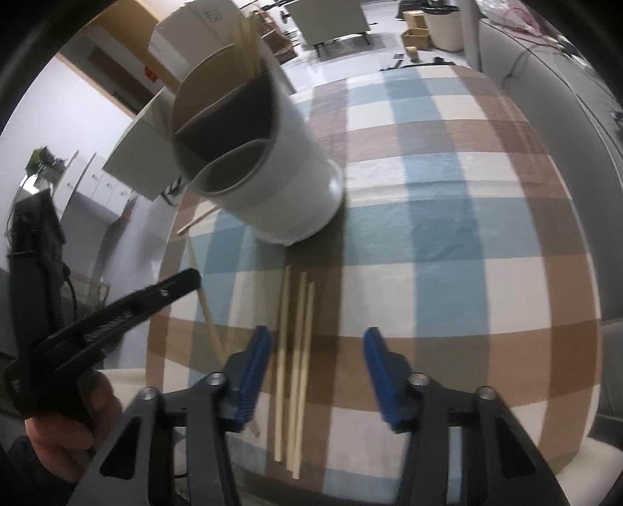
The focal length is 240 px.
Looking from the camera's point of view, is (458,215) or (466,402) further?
(458,215)

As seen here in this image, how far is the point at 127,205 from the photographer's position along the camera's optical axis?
1413 millimetres

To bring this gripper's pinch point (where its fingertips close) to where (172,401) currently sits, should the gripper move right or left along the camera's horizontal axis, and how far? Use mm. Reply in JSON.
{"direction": "left", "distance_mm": 53}

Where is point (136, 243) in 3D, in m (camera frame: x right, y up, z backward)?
(-1.144, 0.169, -1.184)

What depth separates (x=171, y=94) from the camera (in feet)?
2.680

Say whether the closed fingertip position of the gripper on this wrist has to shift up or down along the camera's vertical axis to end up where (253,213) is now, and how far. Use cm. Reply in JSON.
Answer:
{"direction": "up", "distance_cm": 8.3}

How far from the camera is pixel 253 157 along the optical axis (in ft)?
0.502

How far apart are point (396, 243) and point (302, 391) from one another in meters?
0.156

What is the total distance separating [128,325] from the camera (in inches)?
5.96

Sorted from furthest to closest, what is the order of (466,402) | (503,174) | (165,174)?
1. (165,174)
2. (503,174)
3. (466,402)

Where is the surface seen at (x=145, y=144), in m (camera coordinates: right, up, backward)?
(-0.738, 0.538, -0.720)

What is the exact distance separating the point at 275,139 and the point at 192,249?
9.65 inches

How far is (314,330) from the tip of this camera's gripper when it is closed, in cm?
8.1

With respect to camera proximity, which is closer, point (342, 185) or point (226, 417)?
point (226, 417)

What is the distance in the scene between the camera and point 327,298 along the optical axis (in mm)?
214

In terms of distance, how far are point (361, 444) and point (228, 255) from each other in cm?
25.2

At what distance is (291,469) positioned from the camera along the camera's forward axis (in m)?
0.168

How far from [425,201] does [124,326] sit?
290mm

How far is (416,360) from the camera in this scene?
0.551 ft

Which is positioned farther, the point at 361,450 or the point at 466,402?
the point at 361,450

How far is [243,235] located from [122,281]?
1428 millimetres

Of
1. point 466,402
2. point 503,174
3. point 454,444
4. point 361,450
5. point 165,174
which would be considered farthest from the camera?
point 165,174

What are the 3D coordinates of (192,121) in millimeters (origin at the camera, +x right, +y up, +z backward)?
(-108, 128, -156)

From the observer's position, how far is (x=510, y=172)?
0.572 feet

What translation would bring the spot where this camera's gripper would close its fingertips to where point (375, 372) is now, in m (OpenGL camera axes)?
(0.022, -0.005, 0.039)

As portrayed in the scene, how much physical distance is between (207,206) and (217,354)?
22.7 cm

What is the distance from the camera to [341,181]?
0.789 ft
